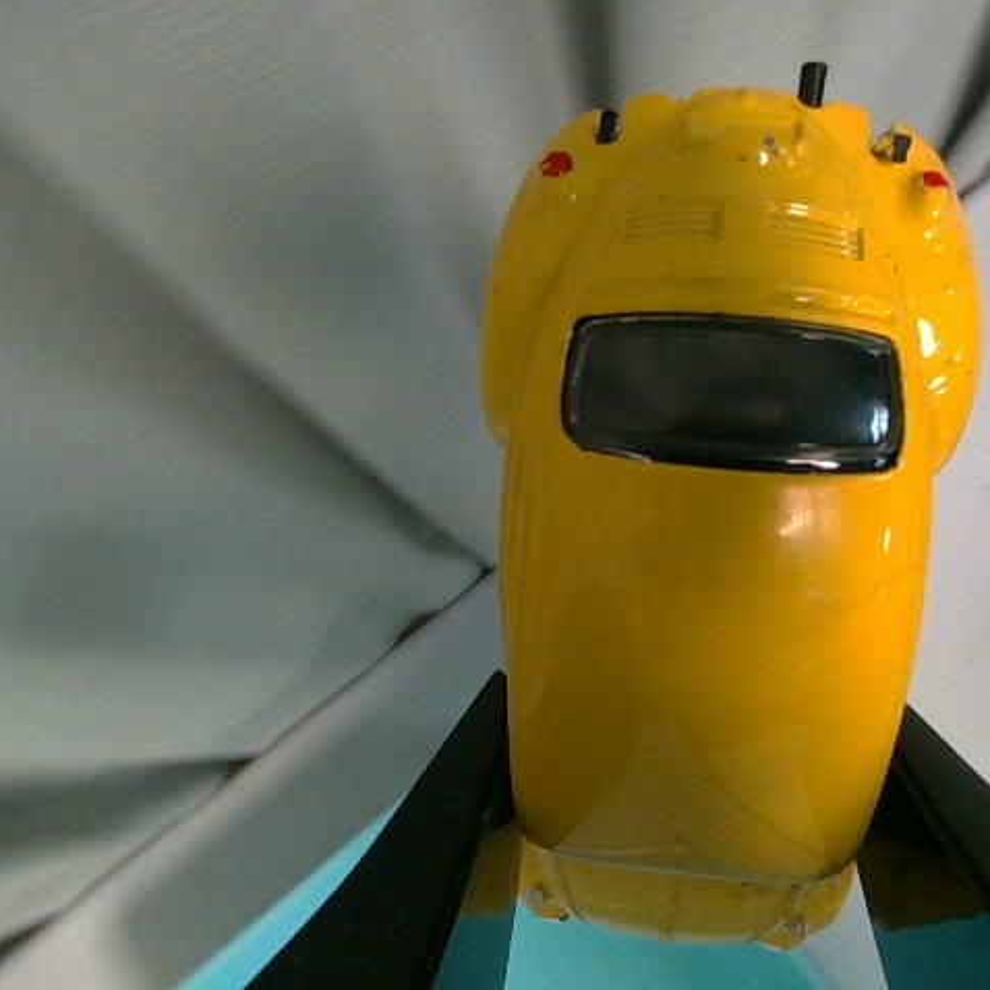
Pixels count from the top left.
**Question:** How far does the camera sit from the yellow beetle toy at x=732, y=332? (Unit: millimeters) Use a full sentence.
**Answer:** The camera sees the yellow beetle toy at x=732, y=332 at a depth of 66mm.

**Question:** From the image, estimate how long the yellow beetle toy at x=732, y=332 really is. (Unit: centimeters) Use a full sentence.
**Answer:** The longest measurement of the yellow beetle toy at x=732, y=332 is around 8.4cm.

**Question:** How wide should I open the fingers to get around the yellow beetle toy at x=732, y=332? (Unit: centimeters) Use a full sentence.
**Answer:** The span of the yellow beetle toy at x=732, y=332 from edge to edge is 3.6cm.

